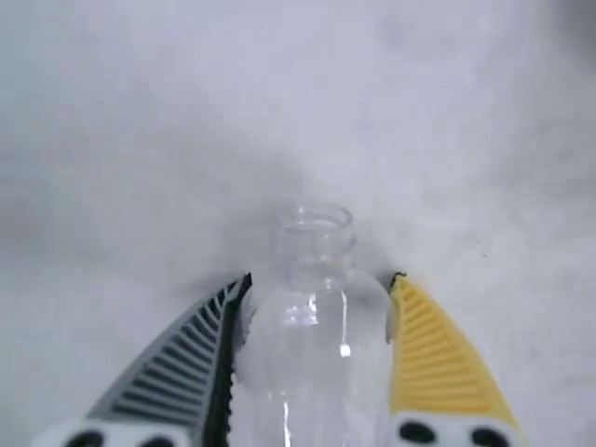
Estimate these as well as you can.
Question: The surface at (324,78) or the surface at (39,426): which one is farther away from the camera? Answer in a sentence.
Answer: Between the surface at (324,78) and the surface at (39,426), the more distant from the lens is the surface at (39,426).

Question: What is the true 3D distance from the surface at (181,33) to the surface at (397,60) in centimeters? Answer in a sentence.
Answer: The estimated distance from the surface at (397,60) to the surface at (181,33) is 5.2cm.

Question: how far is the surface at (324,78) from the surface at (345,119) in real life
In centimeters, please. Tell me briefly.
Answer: Straight-line distance, the surface at (345,119) to the surface at (324,78): 1.2cm.

